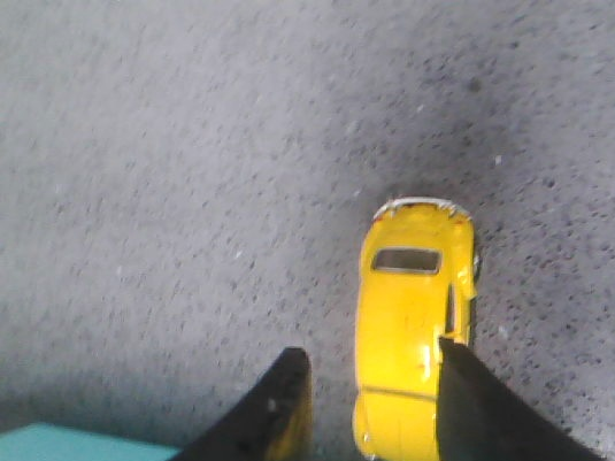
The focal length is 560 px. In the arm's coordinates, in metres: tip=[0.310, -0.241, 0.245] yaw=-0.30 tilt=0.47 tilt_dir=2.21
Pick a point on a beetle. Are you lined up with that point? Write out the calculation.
Beetle: pixel (408, 333)
Where the gripper would land: (463, 326)
Offset right in the image ≈ -0.017 m
Offset up in the image ≈ -0.002 m
Image right, in the arm's axes = (cos(yaw), sin(yaw)) = (cos(-0.30), sin(-0.30)) = (0.955, -0.296)
Image up, in the arm's axes = (-sin(yaw), cos(yaw)) = (0.296, 0.955)
Move = offset right · image right + offset up · image up = -0.017 · (0.955, -0.296) + (-0.002) · (0.296, 0.955) = (-0.017, 0.003) m
Target = tip + move = (0.310, -0.241) + (-0.017, 0.003) = (0.293, -0.238) m
Length of the move = √((-0.017)² + 0.003²) = 0.017 m
Lined up (within 0.02 m)? 0.017 < 0.02, so yes
